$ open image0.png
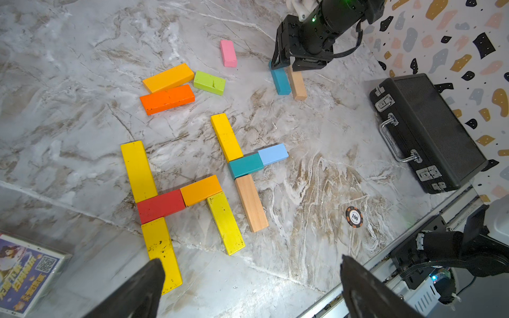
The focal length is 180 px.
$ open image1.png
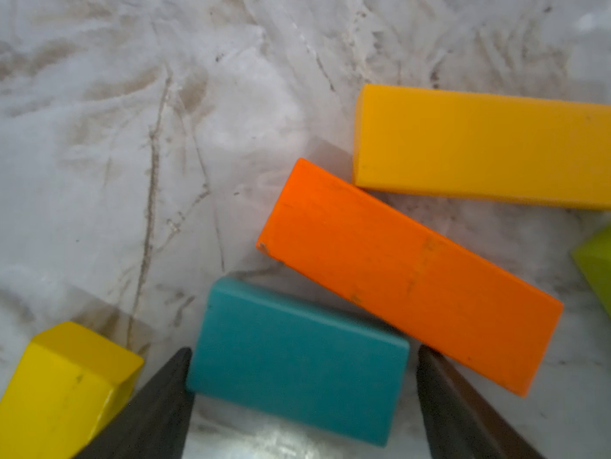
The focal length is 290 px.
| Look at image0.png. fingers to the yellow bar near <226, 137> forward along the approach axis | 254 mm. |
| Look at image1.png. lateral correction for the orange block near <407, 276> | Right. |
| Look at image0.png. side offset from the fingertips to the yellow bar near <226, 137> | Left: 45 mm. |
